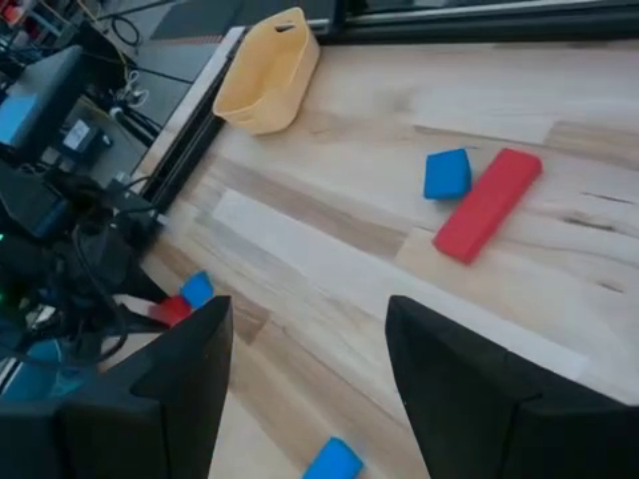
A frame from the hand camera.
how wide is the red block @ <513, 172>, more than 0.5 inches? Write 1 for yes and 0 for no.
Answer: 1
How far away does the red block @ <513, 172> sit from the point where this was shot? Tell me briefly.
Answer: It's 12.2 inches away.
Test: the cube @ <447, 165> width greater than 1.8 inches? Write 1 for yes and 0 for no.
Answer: 0
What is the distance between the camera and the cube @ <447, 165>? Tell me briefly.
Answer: It's roughly 13.4 inches from the lens.
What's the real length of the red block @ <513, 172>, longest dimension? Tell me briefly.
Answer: Best guess, 3.6 inches.
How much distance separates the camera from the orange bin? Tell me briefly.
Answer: Depth: 19.6 inches.
